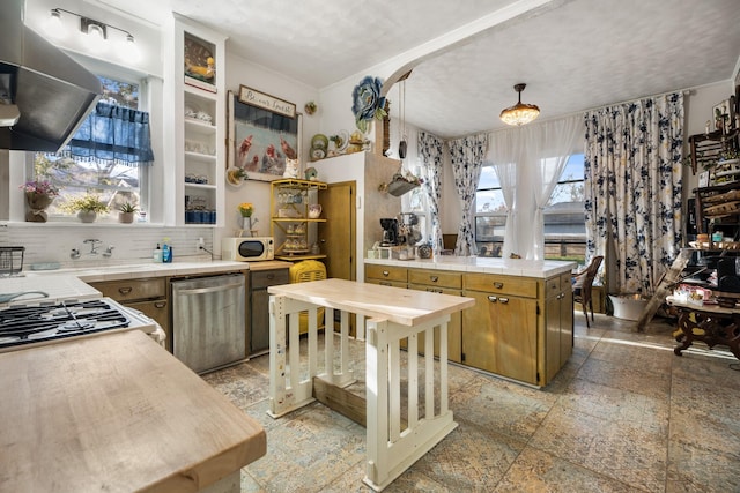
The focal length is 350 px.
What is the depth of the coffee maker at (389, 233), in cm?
365.6
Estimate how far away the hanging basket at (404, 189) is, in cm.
388.0
